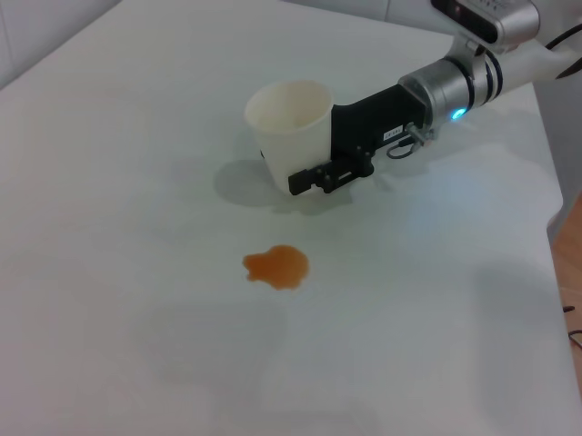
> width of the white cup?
6.6 cm
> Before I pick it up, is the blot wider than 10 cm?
no
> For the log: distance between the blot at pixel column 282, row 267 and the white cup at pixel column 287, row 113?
13.4 cm
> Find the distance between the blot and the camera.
44.9 cm
